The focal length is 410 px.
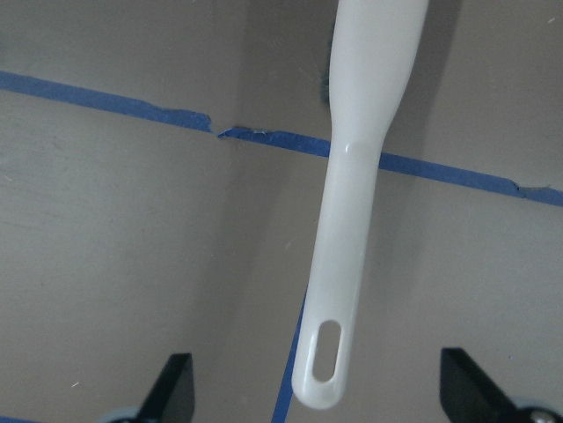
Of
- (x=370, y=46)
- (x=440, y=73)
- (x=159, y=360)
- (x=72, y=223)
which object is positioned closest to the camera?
(x=370, y=46)

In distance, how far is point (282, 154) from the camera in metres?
0.244

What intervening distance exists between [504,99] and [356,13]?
118 mm

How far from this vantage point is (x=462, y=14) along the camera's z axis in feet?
0.735

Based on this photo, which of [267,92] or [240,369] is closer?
[267,92]

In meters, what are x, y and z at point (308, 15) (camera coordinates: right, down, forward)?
(0.014, -0.107, 0.222)

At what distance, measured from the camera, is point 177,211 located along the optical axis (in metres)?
0.253

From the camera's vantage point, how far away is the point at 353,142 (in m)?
0.181

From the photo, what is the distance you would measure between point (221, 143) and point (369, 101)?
0.096 m

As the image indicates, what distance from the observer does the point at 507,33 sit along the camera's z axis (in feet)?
0.746

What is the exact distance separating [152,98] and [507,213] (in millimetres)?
228

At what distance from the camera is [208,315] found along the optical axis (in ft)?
0.902

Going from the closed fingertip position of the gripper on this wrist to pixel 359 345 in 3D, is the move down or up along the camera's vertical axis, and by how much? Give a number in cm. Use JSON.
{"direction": "down", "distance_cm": 3.4}

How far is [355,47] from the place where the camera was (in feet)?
0.583

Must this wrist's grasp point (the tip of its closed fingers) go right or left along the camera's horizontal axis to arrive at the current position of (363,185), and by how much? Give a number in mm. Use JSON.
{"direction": "right", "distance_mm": 24}

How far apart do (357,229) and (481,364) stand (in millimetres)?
187

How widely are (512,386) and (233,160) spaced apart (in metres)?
0.259

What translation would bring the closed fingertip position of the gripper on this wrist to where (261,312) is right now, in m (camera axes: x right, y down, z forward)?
(-0.026, 0.009, 0.115)

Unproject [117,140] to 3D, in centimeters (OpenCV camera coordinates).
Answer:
(-9.7, -4.2, 24.0)

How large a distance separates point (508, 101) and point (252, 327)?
212mm

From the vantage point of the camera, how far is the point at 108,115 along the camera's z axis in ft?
0.772

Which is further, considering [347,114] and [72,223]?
[72,223]

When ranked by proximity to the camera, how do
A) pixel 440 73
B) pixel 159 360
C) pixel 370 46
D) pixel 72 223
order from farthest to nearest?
pixel 159 360
pixel 72 223
pixel 440 73
pixel 370 46

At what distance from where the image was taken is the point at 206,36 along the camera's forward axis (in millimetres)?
224

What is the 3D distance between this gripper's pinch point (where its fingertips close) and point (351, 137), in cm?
9.6

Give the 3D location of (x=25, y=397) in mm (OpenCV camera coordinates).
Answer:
(-184, 132, 290)

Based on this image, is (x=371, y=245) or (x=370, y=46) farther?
(x=371, y=245)
